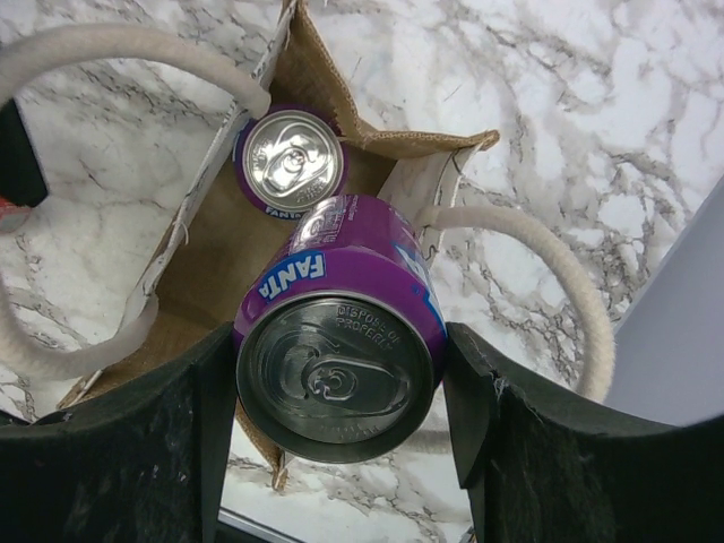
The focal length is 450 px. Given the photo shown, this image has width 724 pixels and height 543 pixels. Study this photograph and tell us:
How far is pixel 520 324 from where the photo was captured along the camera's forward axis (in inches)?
16.77

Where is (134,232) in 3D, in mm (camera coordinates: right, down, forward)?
(-174, -31, 334)

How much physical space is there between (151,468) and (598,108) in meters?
0.45

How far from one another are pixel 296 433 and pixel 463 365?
5.2 cm

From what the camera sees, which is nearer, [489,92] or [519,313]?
[489,92]

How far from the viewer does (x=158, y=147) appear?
327mm

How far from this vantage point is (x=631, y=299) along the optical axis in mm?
450

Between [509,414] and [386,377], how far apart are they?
44mm

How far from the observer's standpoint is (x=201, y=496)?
101 millimetres

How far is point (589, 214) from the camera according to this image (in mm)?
419

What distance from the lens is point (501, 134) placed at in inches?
15.13

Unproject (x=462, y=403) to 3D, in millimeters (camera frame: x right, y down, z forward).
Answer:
(25, 33, 115)

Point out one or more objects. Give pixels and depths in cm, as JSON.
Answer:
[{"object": "purple Fanta can", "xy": [339, 339], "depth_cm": 11.9}]

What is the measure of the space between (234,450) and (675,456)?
1.300 feet

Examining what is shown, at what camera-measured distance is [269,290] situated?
0.398 ft

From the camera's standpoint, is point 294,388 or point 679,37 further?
point 679,37

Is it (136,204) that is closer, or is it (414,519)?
(136,204)

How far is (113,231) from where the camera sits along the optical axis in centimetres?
33.1
